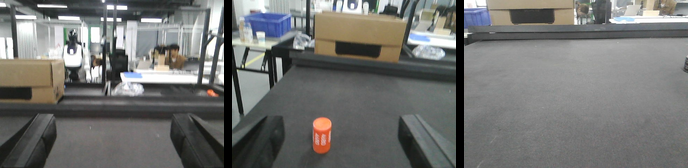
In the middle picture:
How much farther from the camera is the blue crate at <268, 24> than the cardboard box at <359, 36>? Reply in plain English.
From the viewpoint, the blue crate at <268, 24> is farther than the cardboard box at <359, 36> by approximately 52.1cm.
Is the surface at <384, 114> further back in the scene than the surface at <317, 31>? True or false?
false
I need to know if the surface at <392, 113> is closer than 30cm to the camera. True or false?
false
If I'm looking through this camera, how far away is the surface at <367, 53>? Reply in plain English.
The surface at <367, 53> sits 90.6cm from the camera.
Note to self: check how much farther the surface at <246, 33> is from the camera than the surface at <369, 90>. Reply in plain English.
Along the optical axis, the surface at <246, 33> is offset behind the surface at <369, 90> by 54.3cm.
